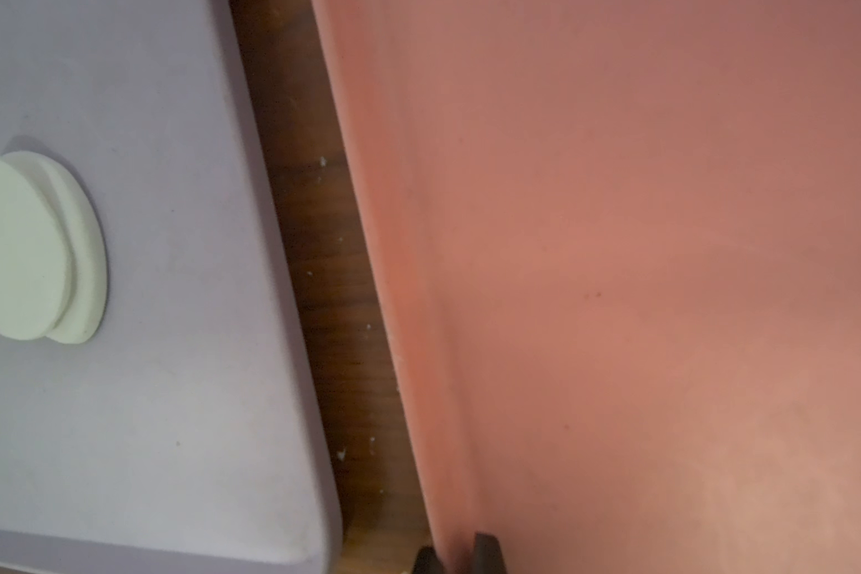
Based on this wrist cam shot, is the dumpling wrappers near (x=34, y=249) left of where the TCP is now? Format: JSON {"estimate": true}
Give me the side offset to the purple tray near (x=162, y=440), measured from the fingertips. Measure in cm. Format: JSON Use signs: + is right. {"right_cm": -10.0}
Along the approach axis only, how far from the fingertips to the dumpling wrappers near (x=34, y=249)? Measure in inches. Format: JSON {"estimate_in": 2.5}
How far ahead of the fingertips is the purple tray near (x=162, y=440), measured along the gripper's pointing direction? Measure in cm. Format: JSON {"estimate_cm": 4.2}
